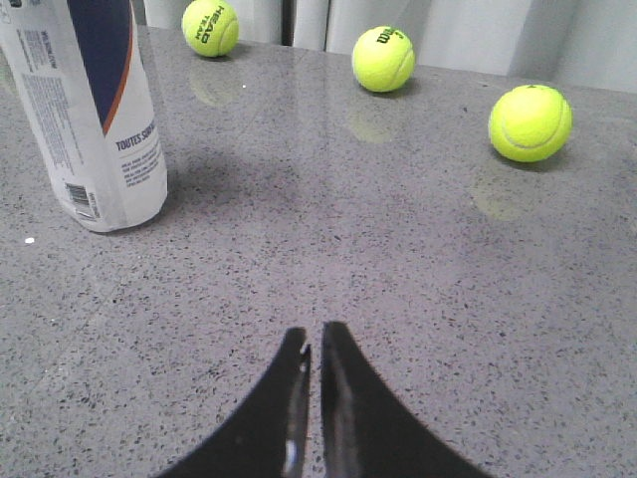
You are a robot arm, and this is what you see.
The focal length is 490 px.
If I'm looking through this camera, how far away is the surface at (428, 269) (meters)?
about 0.333 meters
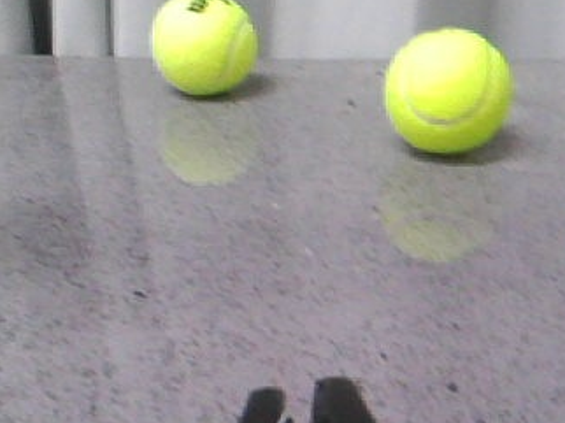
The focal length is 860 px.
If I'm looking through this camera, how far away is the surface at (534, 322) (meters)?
about 0.306 meters
